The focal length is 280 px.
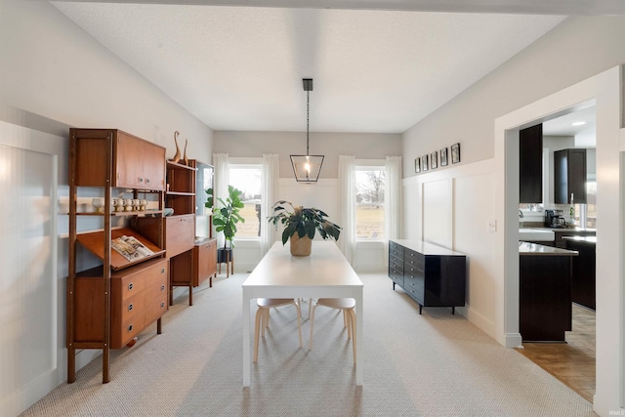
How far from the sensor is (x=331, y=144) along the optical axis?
5.80 meters

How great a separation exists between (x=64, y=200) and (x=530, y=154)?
4.28 metres

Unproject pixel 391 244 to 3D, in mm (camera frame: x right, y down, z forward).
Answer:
(1317, 605, 4773)

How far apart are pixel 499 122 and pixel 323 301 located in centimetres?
248

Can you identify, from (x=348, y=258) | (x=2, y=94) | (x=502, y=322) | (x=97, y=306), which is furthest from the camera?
(x=348, y=258)

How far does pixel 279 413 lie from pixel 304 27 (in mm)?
2855

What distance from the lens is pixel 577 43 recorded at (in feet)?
6.83

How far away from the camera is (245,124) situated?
5.24 meters

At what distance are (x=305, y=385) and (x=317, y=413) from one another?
292mm

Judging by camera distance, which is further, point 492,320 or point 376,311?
point 376,311

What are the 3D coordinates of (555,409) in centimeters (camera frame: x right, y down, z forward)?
(163, 135, 192)

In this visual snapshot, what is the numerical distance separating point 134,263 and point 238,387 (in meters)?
1.43

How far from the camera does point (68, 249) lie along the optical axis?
2.21m

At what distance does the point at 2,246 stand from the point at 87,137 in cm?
92

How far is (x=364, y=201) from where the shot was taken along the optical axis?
601cm

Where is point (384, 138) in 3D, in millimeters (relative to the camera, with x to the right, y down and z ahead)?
(1478, -1448, 5867)

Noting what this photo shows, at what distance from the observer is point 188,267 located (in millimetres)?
3895

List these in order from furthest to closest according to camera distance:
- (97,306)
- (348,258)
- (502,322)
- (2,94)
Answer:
(348,258) → (502,322) → (97,306) → (2,94)

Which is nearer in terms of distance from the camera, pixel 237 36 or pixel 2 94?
pixel 2 94

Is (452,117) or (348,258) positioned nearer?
(452,117)

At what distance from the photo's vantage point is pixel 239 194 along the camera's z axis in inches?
221

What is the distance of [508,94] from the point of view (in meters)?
2.78

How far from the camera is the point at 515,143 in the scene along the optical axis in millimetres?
2783
